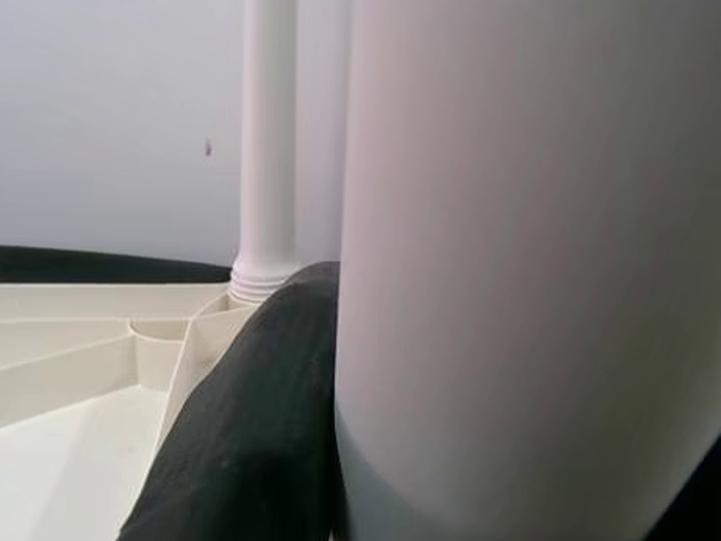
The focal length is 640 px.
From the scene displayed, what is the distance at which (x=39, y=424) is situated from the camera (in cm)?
43.1

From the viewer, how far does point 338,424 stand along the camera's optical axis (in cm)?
6.4

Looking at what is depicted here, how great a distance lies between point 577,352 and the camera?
0.191 feet

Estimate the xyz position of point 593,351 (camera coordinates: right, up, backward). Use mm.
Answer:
(22, -8, -58)

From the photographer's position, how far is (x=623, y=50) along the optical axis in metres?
0.046

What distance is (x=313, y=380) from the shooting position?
63 millimetres

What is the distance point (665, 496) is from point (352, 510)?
0.031 meters

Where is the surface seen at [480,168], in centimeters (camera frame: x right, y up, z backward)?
(1.1, 0.9, -5.4)

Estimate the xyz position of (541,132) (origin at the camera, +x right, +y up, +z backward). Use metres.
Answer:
(0.015, 0.011, -0.051)

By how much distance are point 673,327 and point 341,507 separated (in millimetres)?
37

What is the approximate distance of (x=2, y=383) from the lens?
1.371ft

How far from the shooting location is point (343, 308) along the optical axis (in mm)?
62

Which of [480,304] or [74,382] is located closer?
[480,304]

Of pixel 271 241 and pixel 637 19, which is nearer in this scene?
pixel 637 19

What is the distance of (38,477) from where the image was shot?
1.257 feet

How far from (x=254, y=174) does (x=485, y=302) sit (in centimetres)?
37.3

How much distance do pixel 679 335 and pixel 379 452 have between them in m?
0.030

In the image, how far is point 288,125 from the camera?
1.339ft

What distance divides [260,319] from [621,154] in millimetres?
40
